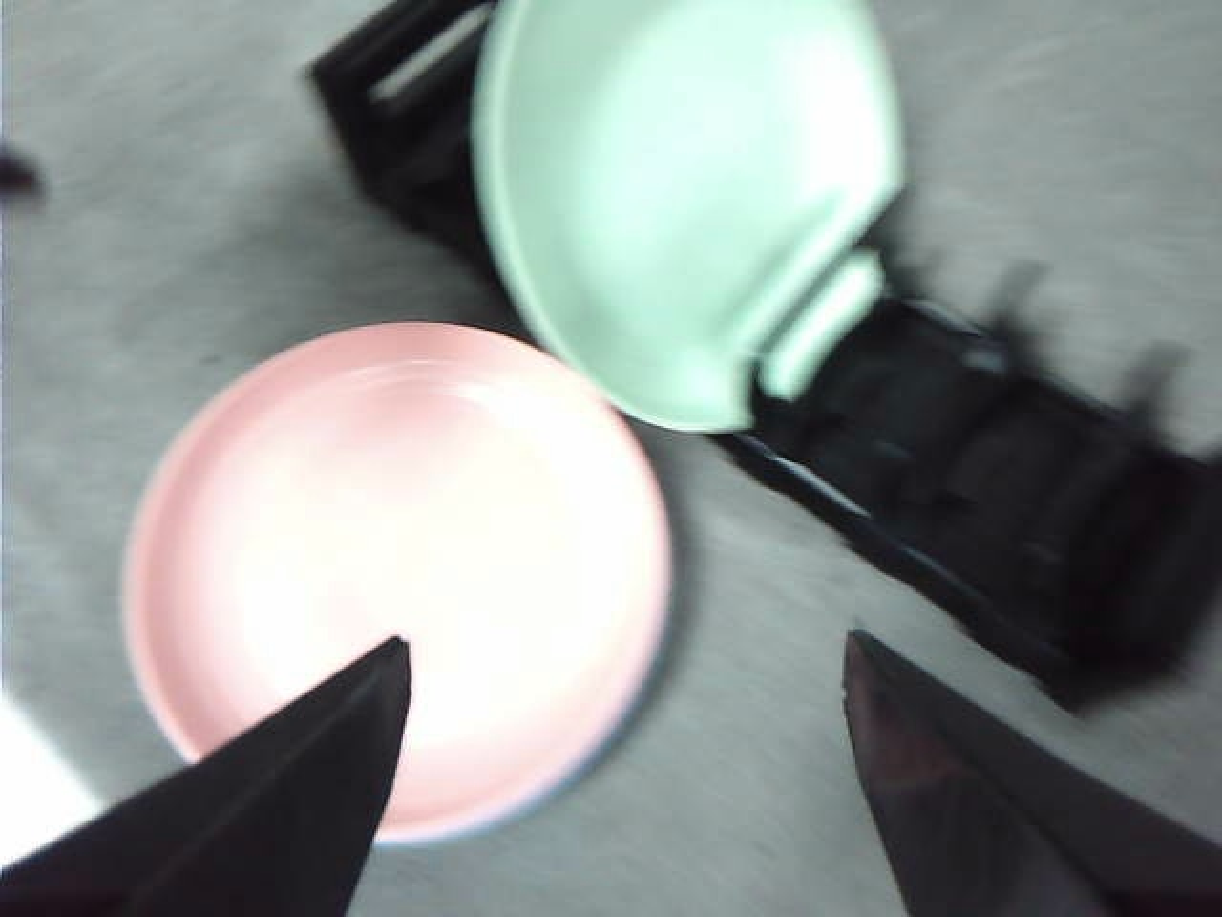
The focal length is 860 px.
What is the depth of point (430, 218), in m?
0.410
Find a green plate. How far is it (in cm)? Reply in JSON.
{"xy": [690, 161], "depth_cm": 34.7}
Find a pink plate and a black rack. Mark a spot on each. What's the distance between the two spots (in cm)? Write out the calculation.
Pink plate: pixel (422, 482), depth ≈ 36.5 cm
Black rack: pixel (1033, 505), depth ≈ 35.6 cm
Difference across the image ≈ 25.4 cm
Depth difference = 36.5 − 35.6 = 0.9 cm
Straight-line distance = √(difference across the image² + depth difference²) = √(25.4² + 0.9²) = 25.4 cm
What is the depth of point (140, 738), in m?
0.337
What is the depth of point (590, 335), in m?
0.321
